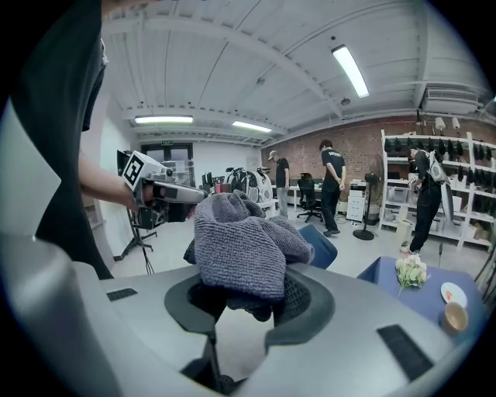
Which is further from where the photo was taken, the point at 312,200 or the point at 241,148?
the point at 241,148

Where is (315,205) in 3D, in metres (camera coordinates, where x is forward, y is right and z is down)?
(2.607, 1.558, 0.141)

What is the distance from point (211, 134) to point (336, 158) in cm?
409.7

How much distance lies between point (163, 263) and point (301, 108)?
459.8 centimetres

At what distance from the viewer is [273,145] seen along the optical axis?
5.00 meters

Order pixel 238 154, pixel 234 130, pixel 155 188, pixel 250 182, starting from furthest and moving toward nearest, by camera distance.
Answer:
pixel 238 154, pixel 234 130, pixel 250 182, pixel 155 188

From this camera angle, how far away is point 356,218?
89.55 inches

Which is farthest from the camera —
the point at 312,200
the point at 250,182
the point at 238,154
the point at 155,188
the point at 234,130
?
the point at 238,154

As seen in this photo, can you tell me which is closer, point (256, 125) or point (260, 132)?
point (256, 125)

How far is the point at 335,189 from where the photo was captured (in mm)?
1841

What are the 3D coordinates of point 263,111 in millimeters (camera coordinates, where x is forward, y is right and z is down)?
(2900, 355, -2485)

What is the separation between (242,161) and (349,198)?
4336 mm

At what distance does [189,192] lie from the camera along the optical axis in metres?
0.20

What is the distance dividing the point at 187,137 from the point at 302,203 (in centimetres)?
436.5

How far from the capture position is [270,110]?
278.1 cm

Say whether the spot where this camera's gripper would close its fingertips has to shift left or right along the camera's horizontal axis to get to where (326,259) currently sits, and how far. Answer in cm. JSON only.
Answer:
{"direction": "right", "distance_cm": 42.5}

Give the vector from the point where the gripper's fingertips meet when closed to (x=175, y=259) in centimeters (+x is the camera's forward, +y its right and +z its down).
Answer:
(145.8, -118.4, 90.2)

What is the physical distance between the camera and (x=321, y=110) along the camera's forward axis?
2.60 meters

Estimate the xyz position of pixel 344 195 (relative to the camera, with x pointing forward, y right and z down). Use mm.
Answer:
(2843, 2709, -120)

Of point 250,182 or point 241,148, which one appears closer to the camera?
point 250,182

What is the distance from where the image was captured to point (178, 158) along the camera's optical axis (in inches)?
155.49

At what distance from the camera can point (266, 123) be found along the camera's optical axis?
361.2 cm

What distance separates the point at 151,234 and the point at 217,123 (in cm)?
360.6

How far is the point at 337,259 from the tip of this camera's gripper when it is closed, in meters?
1.89

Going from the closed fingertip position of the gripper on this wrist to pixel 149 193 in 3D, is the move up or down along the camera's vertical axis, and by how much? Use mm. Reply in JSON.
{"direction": "up", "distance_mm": 63}

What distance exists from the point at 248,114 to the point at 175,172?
10.788 feet

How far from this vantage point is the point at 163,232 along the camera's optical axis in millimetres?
2541
